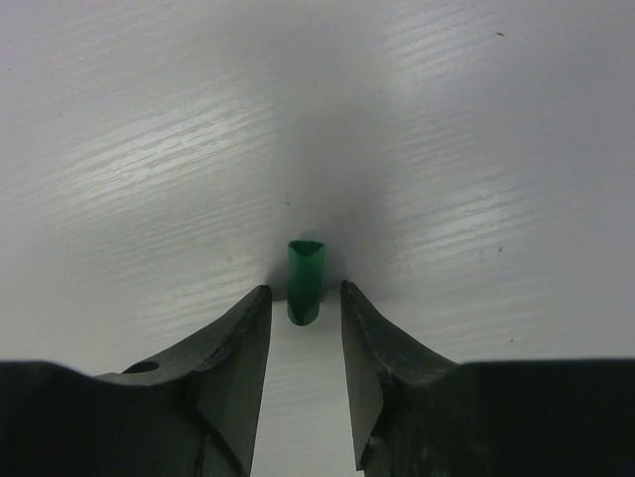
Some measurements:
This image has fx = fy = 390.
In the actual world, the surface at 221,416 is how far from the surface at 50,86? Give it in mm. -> Roughly 117 millimetres.
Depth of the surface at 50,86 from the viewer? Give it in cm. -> Roughly 12.4 centimetres.
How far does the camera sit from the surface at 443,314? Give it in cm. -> Roughly 15.1 centimetres.
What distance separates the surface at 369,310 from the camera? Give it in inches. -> Roughly 4.4 inches.
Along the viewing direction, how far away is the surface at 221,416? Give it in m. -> Roughly 0.074 metres.
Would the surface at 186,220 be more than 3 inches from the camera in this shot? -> Yes.
